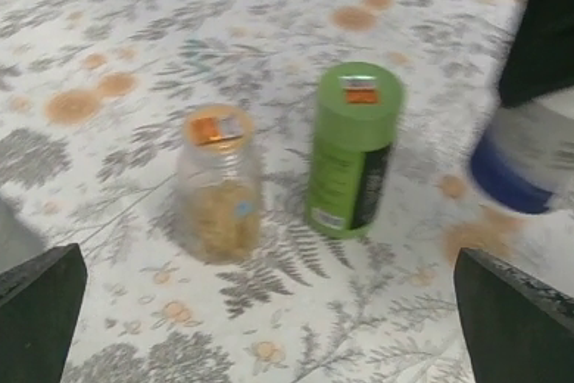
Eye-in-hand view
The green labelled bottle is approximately 44 millimetres in width.
